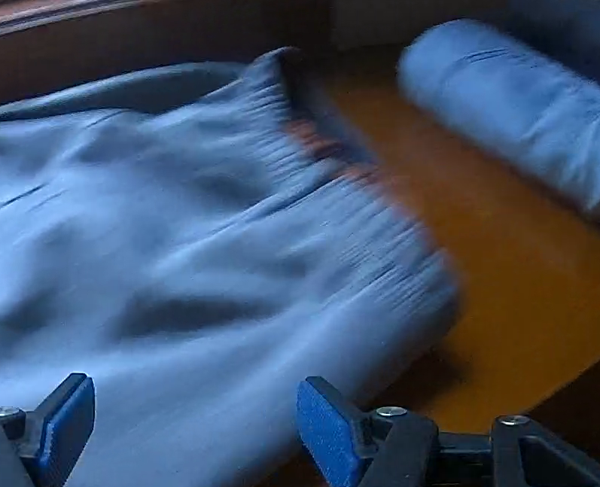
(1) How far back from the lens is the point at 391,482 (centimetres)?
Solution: Its depth is about 7.4 centimetres.
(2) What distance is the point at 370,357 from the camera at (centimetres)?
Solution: About 20.8 centimetres from the camera.
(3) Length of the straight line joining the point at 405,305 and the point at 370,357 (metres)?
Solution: Estimated: 0.029 metres.
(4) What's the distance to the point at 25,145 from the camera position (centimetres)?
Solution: Maybe 33.4 centimetres.
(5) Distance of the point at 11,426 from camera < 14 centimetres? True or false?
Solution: true
